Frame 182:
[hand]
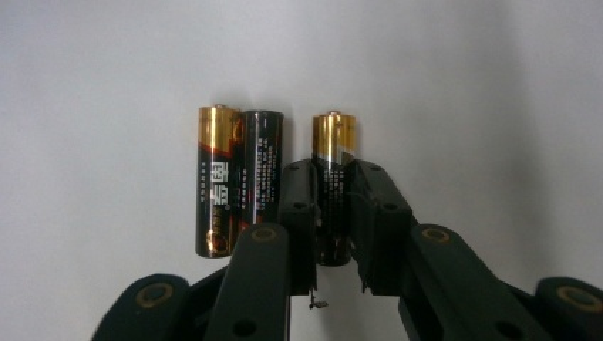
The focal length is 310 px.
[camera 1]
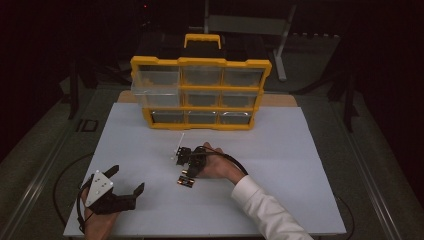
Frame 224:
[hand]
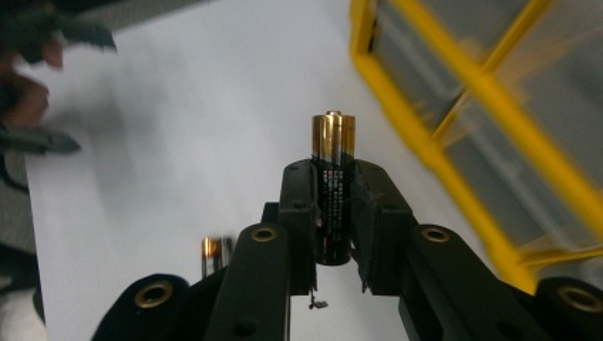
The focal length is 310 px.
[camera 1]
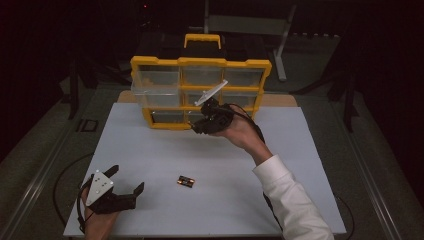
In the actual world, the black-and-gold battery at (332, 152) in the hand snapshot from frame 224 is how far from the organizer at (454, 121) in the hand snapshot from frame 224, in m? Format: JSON {"result_m": 0.190}
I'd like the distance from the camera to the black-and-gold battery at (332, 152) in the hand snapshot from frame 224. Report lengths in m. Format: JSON {"result_m": 0.091}
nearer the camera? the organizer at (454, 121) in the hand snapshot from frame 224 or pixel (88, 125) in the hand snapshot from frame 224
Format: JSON {"result": "organizer at (454, 121) in the hand snapshot from frame 224"}
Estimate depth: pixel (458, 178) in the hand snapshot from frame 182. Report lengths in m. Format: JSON {"result_m": 0.111}
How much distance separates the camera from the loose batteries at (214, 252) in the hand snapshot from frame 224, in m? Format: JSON {"result_m": 0.269}
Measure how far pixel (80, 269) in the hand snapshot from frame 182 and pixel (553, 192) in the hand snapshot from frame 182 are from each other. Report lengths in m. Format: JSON {"result_m": 0.178}
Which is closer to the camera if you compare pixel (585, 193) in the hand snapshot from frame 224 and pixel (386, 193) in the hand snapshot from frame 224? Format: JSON {"result": "pixel (386, 193) in the hand snapshot from frame 224"}
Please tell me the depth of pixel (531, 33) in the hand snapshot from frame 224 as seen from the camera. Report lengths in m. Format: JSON {"result_m": 0.159}
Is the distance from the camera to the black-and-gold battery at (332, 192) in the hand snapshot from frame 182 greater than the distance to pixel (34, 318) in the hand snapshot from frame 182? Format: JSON {"result": false}
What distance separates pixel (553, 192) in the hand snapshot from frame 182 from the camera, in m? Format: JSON {"result_m": 0.110}
